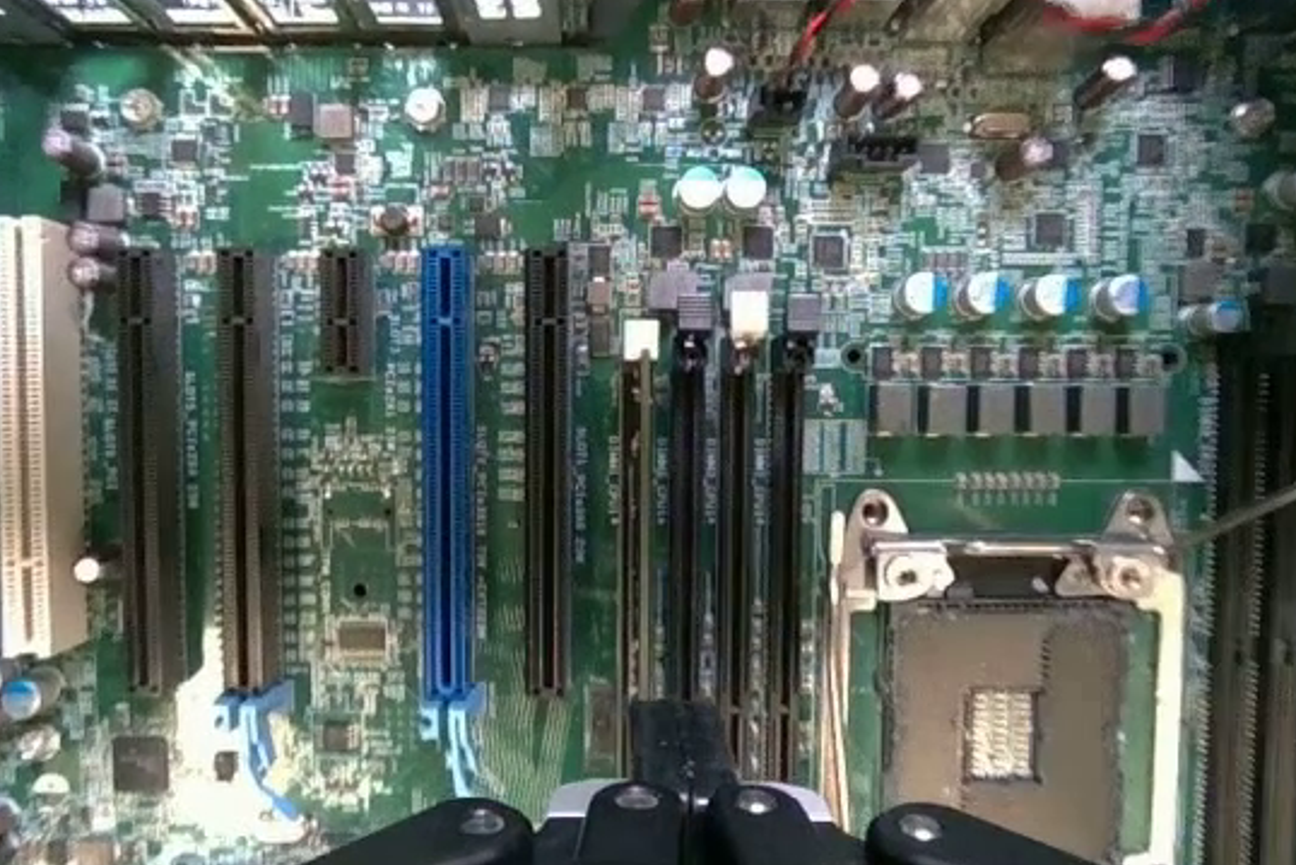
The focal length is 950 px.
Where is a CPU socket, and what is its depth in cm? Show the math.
Pixel: (1010, 692)
Edges: (878, 690), (1181, 690)
Span in pixels = 1181 - 878 = 303 px
Actual span: about 6.5 cm
Depth = focal length * actual span / span in pixels = 950 * 6.5 / 303 = 20.4 cm
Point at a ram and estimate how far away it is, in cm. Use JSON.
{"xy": [632, 548], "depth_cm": 19.4}
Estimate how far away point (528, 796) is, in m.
0.199
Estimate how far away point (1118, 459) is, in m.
0.196
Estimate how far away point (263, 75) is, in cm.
19.1
